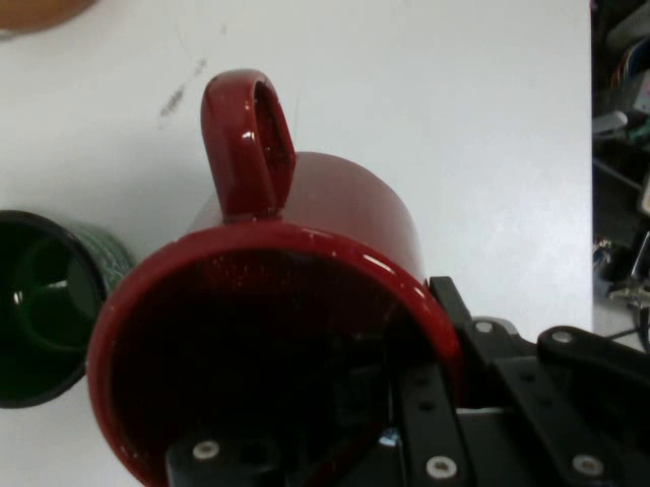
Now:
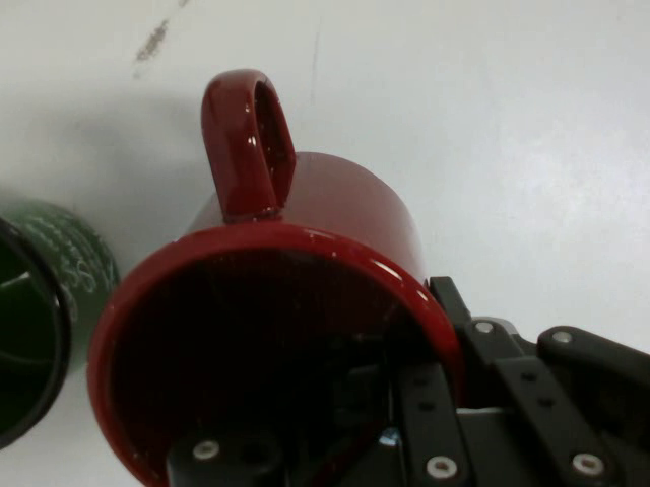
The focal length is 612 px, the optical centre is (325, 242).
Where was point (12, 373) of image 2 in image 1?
[55, 357]
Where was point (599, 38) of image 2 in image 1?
[514, 98]
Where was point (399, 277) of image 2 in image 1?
moved
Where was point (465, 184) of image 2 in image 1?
[413, 209]
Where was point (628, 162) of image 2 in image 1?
[540, 193]
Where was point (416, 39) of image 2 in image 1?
[373, 99]
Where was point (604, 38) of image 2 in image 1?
[518, 98]
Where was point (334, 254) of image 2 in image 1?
moved
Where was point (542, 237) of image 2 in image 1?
[475, 252]
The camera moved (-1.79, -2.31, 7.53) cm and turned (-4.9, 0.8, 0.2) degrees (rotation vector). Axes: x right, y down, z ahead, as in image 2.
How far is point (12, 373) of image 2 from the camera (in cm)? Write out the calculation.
In image 1: (55, 357)
Lens distortion: small
Without the rotation = (55, 357) rotated by (4.9, -0.8, -0.2) degrees = (48, 305)
Shift in y = 305 − 373 = -68 px
Pixels from centre = 305 − 242 = 63 px
Depth = (focal length × move down − pixels from centre × move ahead) / shift = (612 × (-2.31) − 63 × 7.53) / (-68) = (-1413.72 − 474.39) / (-68) = -1888.11 / (-68) = 27.8 cm
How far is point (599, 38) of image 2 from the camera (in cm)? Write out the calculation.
In image 1: (514, 98)
Lens distortion: small
Without the rotation = (514, 98) rotated by (4.9, -0.8, -0.2) degrees = (509, 42)
Shift in x = 509 − 599 = -90 px
Pixels from centre = 509 − 325 = 184 px
Depth = (focal length × move right − pixels from centre × move ahead) / shift = (612 × (-1.79) − 184 × 7.53) / (-90) = (-1095.48 − 1385.52) / (-90) = -2481 / (-90) = 27.6 cm
